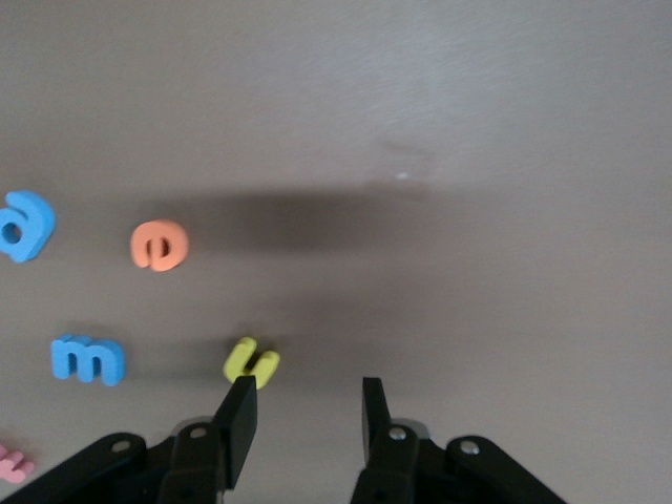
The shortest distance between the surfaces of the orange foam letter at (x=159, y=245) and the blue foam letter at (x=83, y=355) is 5.2 centimetres.
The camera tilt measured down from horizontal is 75°.
